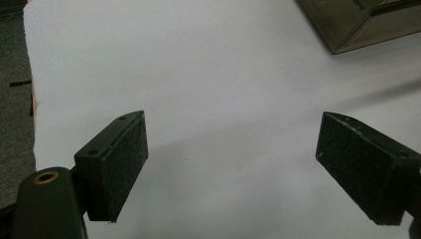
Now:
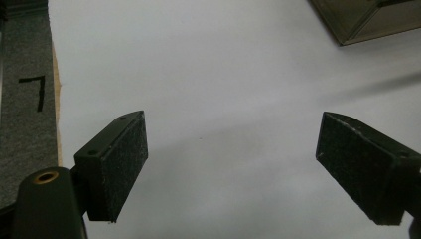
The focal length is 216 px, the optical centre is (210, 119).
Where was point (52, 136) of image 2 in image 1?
hidden
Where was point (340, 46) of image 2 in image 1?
[332, 55]
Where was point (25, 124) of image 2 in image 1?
[17, 130]
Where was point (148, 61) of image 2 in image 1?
[131, 75]
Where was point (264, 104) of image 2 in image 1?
[254, 118]
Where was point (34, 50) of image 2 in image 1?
[24, 53]
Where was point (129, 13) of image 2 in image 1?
[111, 23]
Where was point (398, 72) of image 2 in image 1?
[393, 80]
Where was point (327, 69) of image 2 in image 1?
[319, 79]
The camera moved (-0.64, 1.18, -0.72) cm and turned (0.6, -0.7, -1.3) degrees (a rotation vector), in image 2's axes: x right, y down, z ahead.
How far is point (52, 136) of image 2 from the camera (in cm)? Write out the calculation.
Same point in image 1: hidden, so can't triangulate
Depth ≈ 83.3 cm
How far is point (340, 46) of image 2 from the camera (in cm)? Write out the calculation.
Same point in image 1: (332, 55)
Lens distortion: small
Corrected for the turn = (332, 55) rotated by (-0.6, 0.7, 1.3) degrees = (337, 60)
Disparity in y = 60 - 46 = 14 px
Pixels from centre = 60 - 119 = -59 px
Depth = (focal length * move down - pixels from centre * move ahead) / disparity = (216 * 1.18 - (-59) * (-0.72)) / 14 = (254.88 - 42.48) / 14 = 212.4 / 14 = 15.2 cm
